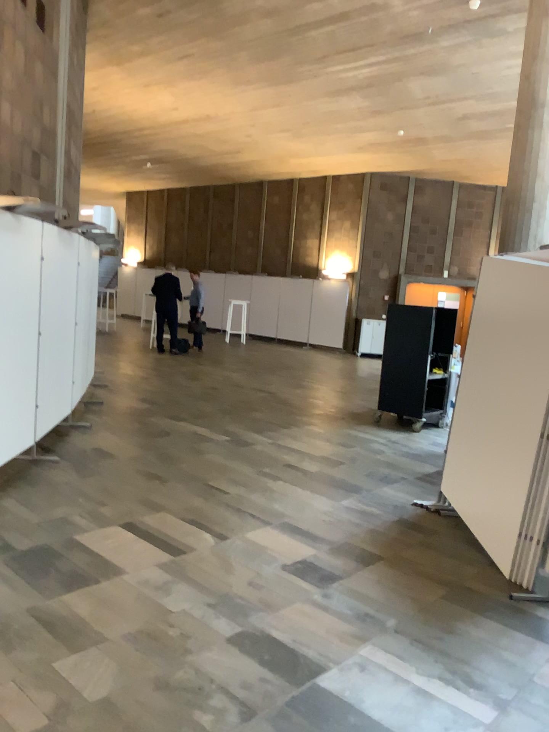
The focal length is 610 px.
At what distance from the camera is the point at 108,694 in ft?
7.44

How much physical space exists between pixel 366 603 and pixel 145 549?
1.28 metres

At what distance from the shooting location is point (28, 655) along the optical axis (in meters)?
2.45

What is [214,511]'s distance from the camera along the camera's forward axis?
416 cm

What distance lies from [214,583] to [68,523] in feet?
3.73

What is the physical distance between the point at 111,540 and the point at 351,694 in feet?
5.70

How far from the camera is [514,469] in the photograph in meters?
3.47

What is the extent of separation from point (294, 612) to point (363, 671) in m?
0.50

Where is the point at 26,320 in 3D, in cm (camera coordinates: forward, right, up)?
(455, -188, 33)

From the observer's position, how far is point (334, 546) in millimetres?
3756

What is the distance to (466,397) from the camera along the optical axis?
13.9 ft

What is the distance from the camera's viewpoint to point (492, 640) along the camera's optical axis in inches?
112

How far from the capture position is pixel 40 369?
4977mm

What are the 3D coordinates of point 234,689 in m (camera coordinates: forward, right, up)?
(2.37, -0.16, -1.27)

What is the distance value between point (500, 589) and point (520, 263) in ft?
6.38

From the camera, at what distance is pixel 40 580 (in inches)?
120

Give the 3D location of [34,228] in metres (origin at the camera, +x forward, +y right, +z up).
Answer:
(4.65, -1.85, 1.04)

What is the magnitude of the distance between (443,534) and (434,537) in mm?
101
